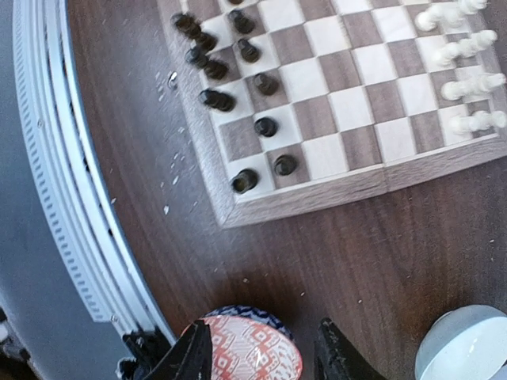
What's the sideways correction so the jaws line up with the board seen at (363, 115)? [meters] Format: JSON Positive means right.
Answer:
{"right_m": 0.078}
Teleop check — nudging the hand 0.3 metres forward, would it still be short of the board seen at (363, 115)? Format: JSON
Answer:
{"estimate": false}
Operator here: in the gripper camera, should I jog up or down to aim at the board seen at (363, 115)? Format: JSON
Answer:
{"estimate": "up"}
